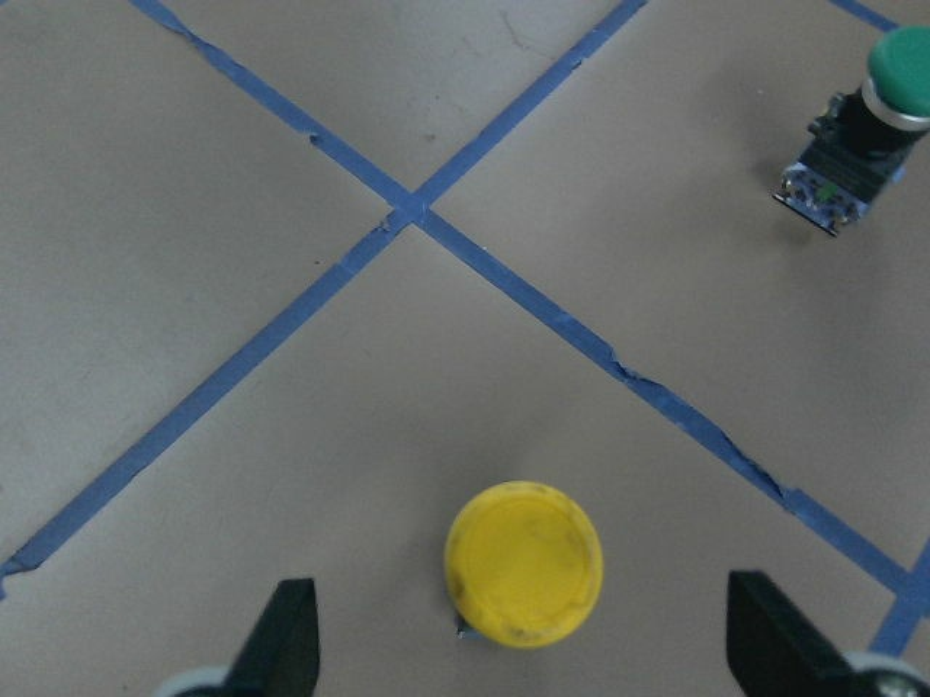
the yellow button at [525, 562] how wide
In centimeters, please.

4.5

What's the distance from my viewpoint to the yellow button at [525, 562]? In centimeters, please.

19.0

